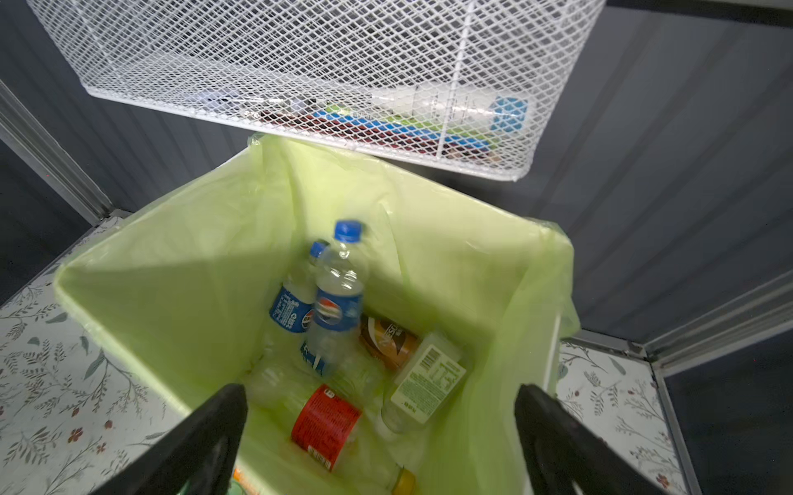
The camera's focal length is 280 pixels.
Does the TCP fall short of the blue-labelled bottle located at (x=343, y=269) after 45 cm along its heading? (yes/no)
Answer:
No.
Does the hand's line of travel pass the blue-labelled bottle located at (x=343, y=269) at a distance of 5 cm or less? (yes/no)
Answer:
No.
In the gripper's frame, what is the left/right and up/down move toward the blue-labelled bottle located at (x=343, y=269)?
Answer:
4.8 cm to the left, 10.5 cm down.
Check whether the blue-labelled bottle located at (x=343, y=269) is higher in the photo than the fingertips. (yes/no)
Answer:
Yes.
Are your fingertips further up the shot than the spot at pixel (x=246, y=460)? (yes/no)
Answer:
Yes.
